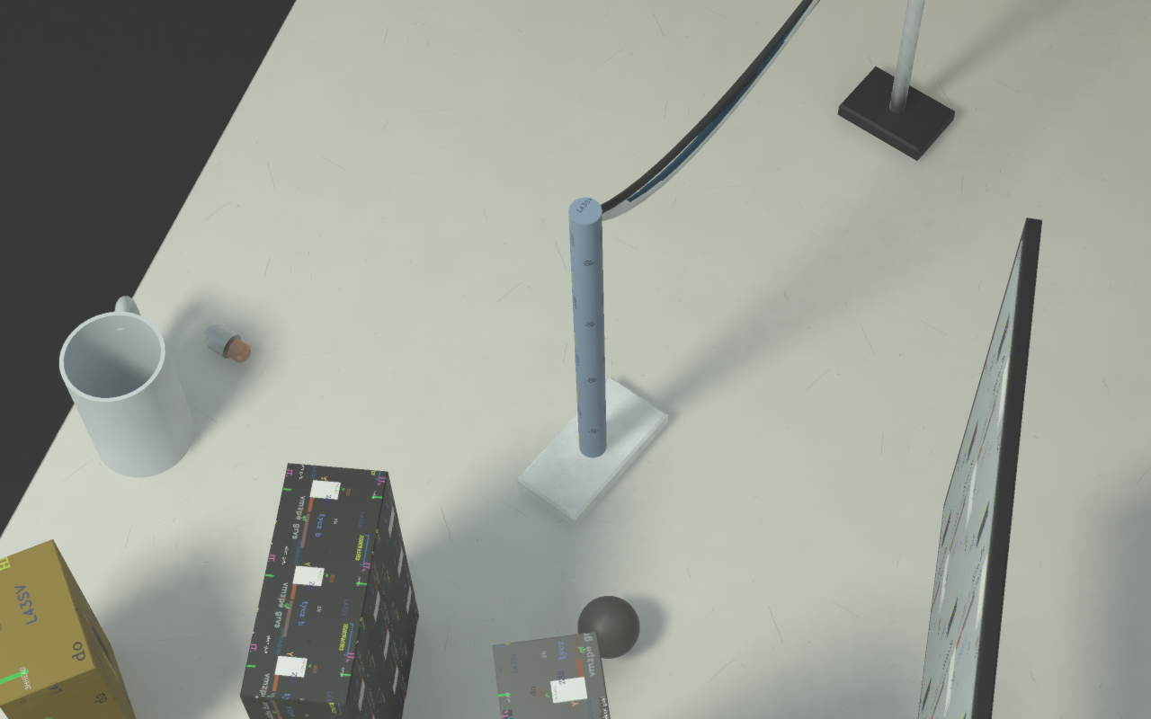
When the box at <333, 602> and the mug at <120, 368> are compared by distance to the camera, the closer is the box.
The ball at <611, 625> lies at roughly 1.4 metres from the camera.
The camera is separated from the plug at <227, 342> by 1.5 metres.
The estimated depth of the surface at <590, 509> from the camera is 1.4 metres.
